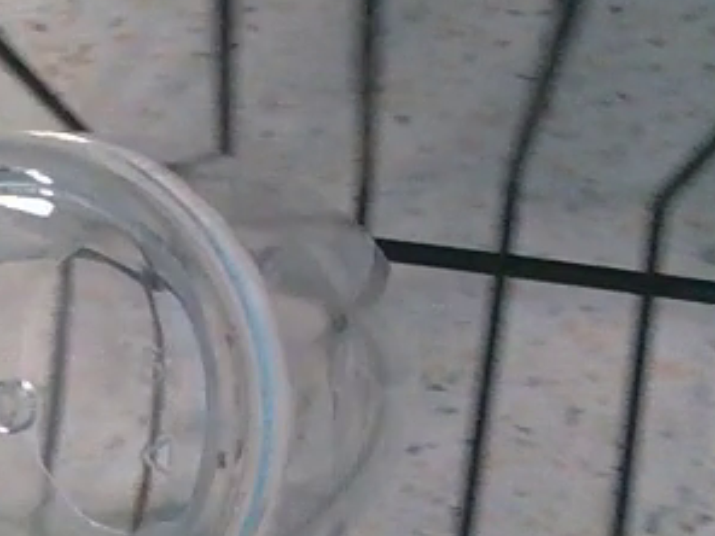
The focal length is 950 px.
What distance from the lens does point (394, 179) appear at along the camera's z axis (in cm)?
19.3

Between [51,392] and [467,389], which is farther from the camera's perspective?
[467,389]

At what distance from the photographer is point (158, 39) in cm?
19.9

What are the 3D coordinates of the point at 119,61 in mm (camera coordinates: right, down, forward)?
(-51, -44, 199)

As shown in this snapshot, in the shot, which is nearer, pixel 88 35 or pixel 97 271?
pixel 97 271

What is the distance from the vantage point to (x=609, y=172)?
0.19 m

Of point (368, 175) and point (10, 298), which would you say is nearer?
point (10, 298)

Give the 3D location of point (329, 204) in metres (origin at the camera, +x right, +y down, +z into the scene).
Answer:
(-0.006, -0.013, 0.194)

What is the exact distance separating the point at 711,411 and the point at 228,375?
0.12 m

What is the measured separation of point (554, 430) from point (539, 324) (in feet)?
0.07

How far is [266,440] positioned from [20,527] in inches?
1.14

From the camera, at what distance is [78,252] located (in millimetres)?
99

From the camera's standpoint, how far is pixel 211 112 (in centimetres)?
19.7

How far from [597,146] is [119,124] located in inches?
3.87

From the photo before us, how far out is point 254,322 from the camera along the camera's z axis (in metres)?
0.10

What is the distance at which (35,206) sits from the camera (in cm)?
9.9

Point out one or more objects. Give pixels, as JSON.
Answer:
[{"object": "clear glass", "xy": [18, 406]}, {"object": "dish rack", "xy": [481, 261]}]

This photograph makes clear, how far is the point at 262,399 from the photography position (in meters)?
0.10
